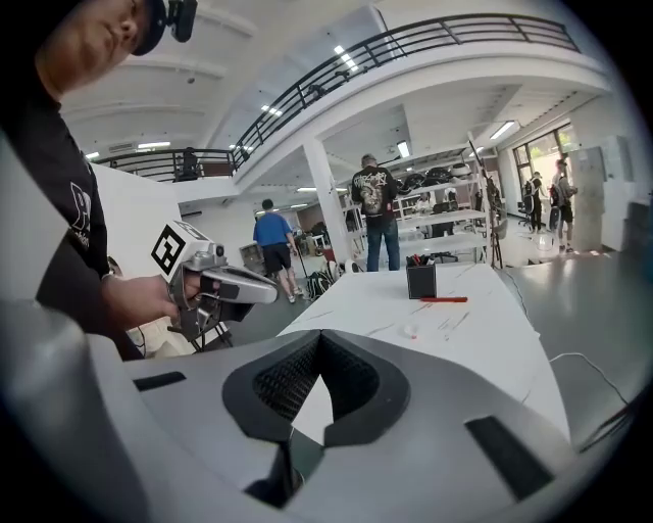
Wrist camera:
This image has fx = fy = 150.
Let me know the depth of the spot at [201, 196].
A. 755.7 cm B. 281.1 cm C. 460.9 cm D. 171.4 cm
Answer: B. 281.1 cm
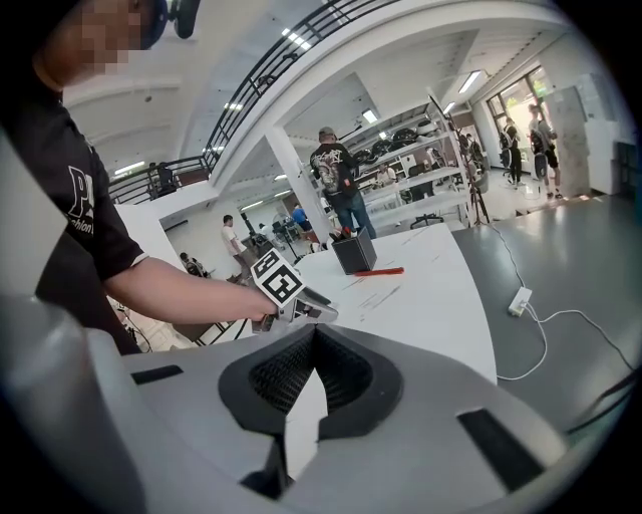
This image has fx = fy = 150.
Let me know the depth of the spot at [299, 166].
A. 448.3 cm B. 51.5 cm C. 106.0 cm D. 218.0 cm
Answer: D. 218.0 cm
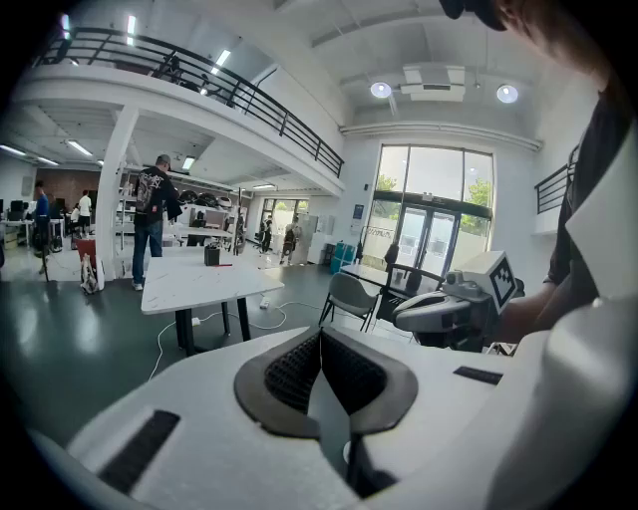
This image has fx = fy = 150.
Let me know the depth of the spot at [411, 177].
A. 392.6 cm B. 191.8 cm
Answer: A. 392.6 cm
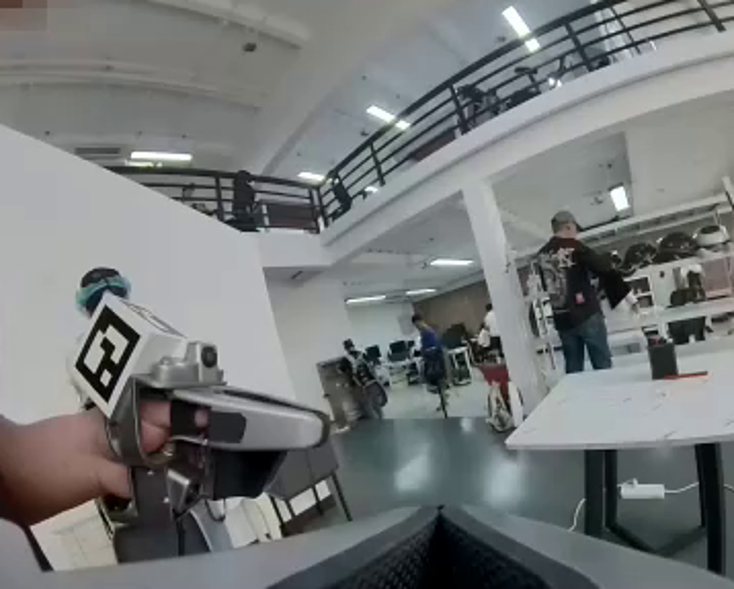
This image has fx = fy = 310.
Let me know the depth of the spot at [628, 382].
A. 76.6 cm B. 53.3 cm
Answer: A. 76.6 cm
